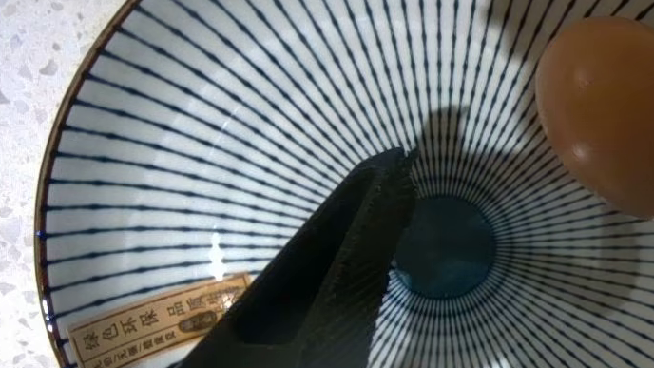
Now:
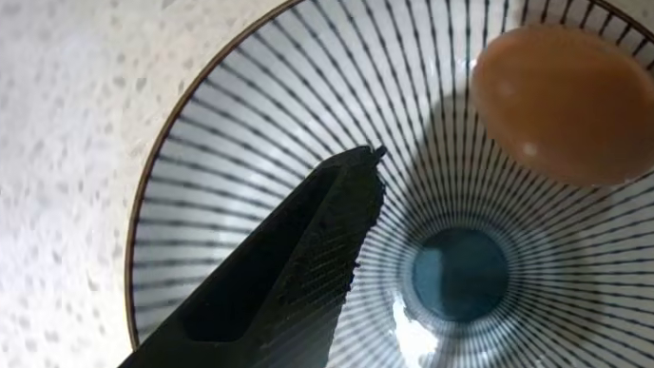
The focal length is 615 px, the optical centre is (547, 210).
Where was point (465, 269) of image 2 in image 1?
[449, 246]
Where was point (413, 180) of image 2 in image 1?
[431, 127]
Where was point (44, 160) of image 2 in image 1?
out of view
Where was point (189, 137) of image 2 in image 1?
out of view
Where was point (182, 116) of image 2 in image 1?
out of view
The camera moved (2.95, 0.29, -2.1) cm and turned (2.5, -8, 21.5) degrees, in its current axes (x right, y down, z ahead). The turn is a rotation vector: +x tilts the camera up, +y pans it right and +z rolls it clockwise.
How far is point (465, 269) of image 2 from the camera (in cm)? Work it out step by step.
Same point in image 1: (449, 246)
Lens distortion: small
With the camera's turn undone = (449, 246) rotated by (-2.5, 8, -21.5) degrees = (558, 289)
Parallax in x = 558 - 465 = 93 px
Pixels from centre = 558 - 547 = 11 px
Depth = (focal length × move right - pixels from centre × move ahead) / parallax = (615 × 2.95 - 11 × (-2.1)) / 93 = (1814.25 - (-23.1)) / 93 = 1837.35 / 93 = 19.8 cm
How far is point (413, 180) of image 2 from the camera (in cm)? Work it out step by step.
Same point in image 1: (431, 127)
Lens distortion: small
With the camera's turn undone = (431, 127) rotated by (-2.5, 8, -21.5) degrees = (500, 186)
Parallax in x = 500 - 413 = 87 px
Pixels from centre = 500 - 547 = -47 px
Depth = (focal length × move right - pixels from centre × move ahead) / parallax = (615 × 2.95 - (-47) × (-2.1)) / 87 = (1814.25 - 98.7) / 87 = 1715.55 / 87 = 19.7 cm
